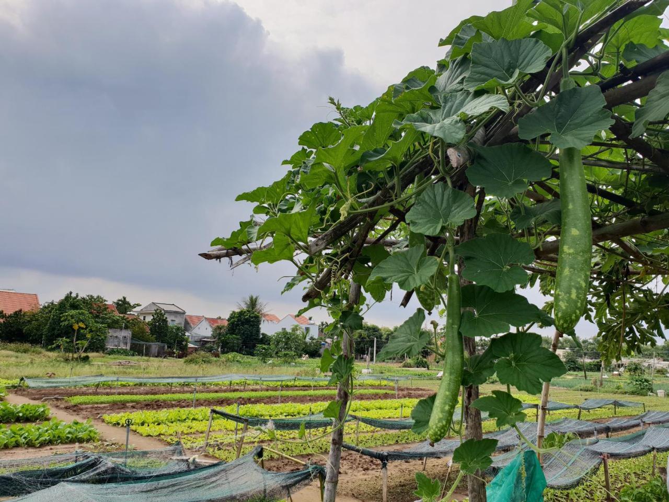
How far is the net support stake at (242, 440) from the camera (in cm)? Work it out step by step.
Edge pixels: (246, 421), (236, 458)
Physical size ≈ 40.4 cm
Size in pixels = √((246 - 236)² + (458 - 421)²) = 38 px
Focal length ≈ 440 px
Depth = focal length × physical size / size in pixels = 440 × 40.4 / 38 = 467.8 cm
